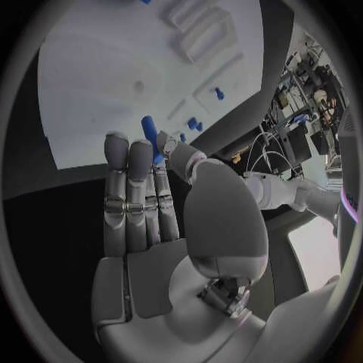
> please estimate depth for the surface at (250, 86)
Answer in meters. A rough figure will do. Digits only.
0.17
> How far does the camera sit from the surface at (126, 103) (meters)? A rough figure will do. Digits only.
0.12
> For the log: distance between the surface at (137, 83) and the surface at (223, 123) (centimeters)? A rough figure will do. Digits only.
32
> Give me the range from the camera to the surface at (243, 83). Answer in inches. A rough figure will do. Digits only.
6
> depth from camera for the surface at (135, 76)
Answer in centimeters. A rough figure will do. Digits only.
9
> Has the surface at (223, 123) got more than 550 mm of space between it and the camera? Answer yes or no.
No.
